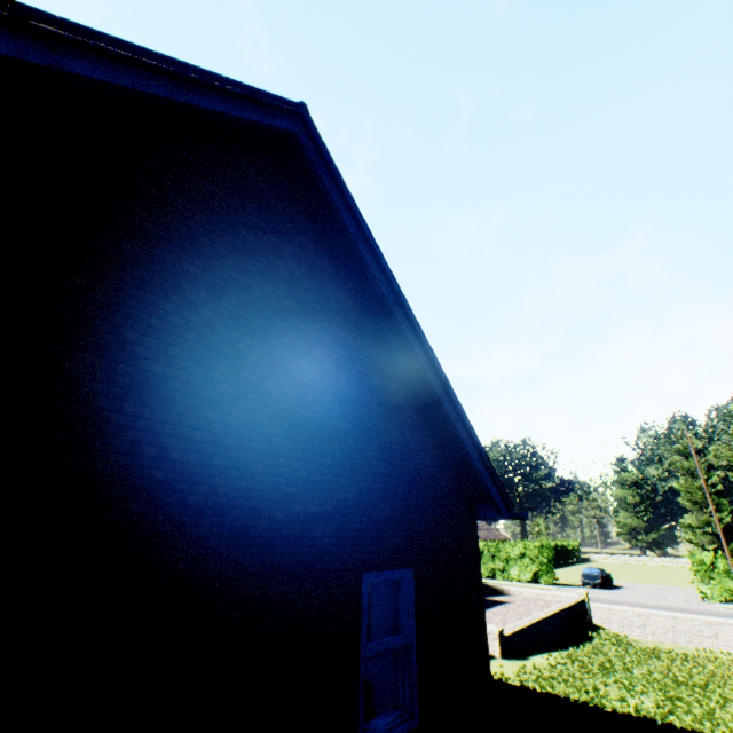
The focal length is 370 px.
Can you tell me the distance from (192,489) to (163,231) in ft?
7.59

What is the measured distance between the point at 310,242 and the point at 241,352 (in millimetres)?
2063

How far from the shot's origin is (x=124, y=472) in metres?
2.66

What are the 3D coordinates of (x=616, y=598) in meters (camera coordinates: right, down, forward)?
(18.79, 17.41, 27.52)

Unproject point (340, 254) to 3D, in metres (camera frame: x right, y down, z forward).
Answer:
(-0.37, -1.61, 5.29)

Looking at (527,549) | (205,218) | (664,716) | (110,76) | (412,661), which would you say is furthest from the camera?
(527,549)

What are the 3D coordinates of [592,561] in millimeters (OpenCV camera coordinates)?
(39963, 34500, 64750)

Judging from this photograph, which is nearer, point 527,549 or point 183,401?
point 183,401

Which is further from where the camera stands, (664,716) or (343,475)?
(664,716)

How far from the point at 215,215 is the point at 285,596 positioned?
12.6 feet

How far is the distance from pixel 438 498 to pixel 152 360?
4535mm

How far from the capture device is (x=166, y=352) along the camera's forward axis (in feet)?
10.2

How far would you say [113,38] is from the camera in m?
2.79

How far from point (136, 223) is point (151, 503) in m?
2.34

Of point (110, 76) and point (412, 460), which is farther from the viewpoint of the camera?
point (412, 460)

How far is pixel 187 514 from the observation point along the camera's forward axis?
2916 mm

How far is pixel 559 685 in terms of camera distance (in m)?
7.93

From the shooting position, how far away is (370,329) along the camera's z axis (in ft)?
18.1

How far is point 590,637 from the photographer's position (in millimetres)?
14039

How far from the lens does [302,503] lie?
3793 millimetres

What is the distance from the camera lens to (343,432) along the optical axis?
178 inches

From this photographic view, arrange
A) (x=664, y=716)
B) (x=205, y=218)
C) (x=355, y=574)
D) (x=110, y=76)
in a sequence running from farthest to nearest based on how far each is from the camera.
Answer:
(x=664, y=716) → (x=355, y=574) → (x=205, y=218) → (x=110, y=76)

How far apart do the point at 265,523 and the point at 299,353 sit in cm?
185
